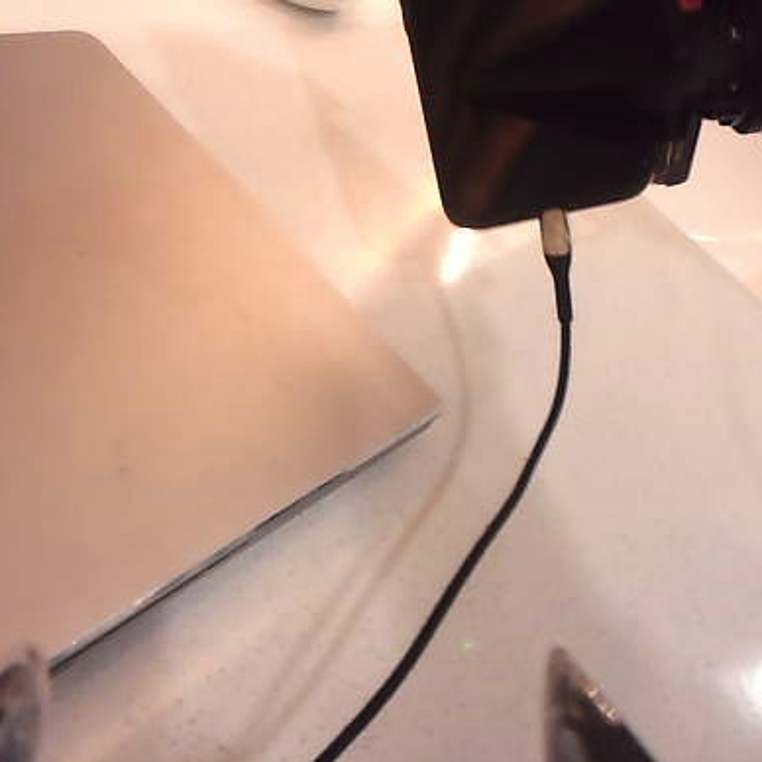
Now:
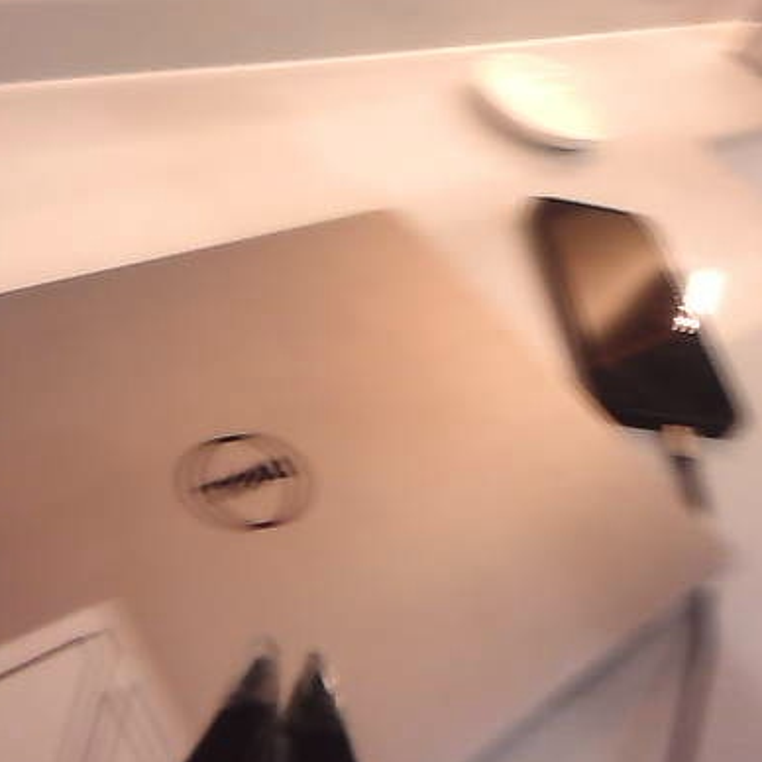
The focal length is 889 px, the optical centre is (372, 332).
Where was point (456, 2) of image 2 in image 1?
out of view
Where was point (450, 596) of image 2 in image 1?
[94, 449]
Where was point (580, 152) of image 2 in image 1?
[335, 14]
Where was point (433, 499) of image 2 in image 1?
[88, 342]
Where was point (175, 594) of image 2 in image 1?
out of view
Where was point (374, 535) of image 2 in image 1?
out of view
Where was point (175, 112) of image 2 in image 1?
out of view
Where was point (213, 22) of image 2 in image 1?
out of view
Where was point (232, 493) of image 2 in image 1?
out of view
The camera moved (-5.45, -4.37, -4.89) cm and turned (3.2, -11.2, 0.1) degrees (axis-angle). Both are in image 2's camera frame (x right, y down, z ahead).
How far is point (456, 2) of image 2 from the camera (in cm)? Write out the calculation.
Same point in image 1: out of view, so can't triangulate
Estimated depth ≈ 63.7 cm
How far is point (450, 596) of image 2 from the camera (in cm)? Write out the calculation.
Same point in image 1: (94, 449)
Lens distortion: small
With the camera's turn undone = (94, 449) rotated by (-3.2, 11.2, -0.1) degrees = (275, 495)
Disparity in x = 275 − 450 = -175 px
Pixels from centre = 275 − 372 = -97 px
Depth = (focal length × move right − pixels from centre × move ahead) ÷ disparity = (889 × (-5.45) − (-97) × (-4.89)) ÷ (-175) = (-4845.05 − 474.33) ÷ (-175) = -5319.38 ÷ (-175) = 30.4 cm
